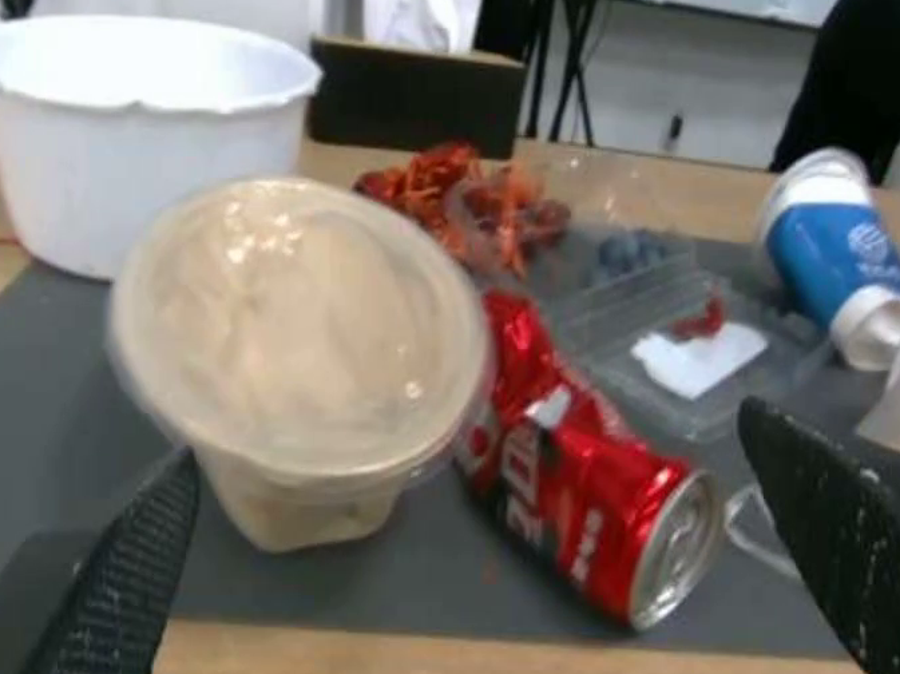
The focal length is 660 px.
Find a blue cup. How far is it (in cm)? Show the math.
Pixel: (832, 254)
Edge pixels: (785, 289), (891, 243)
Size in the image = √((891 − 785)² + (289 − 243)²) = 116 px
Real size ≈ 8.0 cm
Distance = focal length × real size / size in the image = 660 × 8.0 / 116 = 45.5 cm
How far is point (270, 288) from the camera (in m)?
0.32
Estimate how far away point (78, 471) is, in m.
0.28
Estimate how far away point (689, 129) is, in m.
2.89
